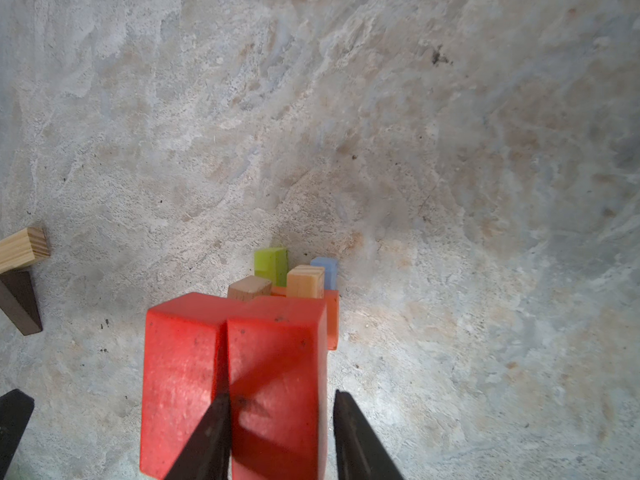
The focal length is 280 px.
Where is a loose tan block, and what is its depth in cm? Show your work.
Location: (18, 247)
Opposite edges: (12, 234), (27, 267)
Apparent size = √((27 − 12)² + (267 − 234)²) = 36 px
True size ≈ 3.4 cm
Depth = focal length × true size ÷ apparent size = 280 × 3.4 ÷ 36 = 26.4 cm
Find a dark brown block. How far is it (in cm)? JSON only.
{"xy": [13, 300], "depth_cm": 27.4}
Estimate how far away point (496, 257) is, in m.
0.169
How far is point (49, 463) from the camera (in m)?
0.302
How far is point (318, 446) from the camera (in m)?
0.083
